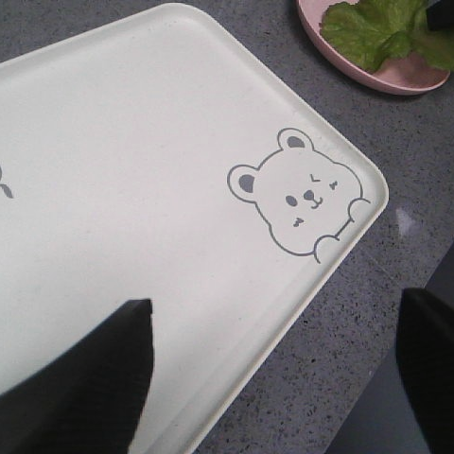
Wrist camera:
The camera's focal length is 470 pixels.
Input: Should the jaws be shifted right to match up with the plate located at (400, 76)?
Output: Yes.
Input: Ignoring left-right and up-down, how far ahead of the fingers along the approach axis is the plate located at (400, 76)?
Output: 42.3 centimeters.
